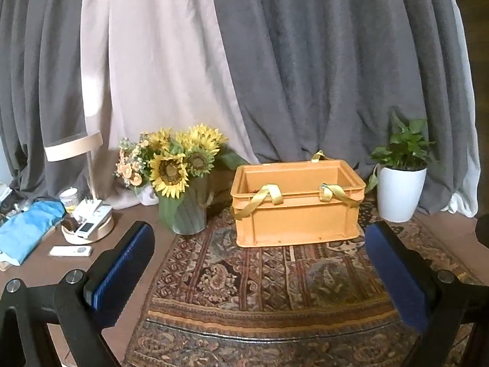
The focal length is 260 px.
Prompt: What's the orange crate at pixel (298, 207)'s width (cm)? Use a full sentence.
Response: The orange crate at pixel (298, 207) is approximately 28.7 centimetres in width.

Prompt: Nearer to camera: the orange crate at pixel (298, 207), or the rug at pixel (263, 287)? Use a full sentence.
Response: Between the rug at pixel (263, 287) and the orange crate at pixel (298, 207), the nearer to the camera turns out to be the rug.

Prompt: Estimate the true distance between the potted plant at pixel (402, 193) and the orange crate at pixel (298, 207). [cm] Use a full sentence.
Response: The segment joining the potted plant at pixel (402, 193) and the orange crate at pixel (298, 207) has a length of 27.5 centimetres.

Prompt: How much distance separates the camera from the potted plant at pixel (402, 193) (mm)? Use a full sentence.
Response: The range from the camera to the potted plant at pixel (402, 193) is 561 millimetres.

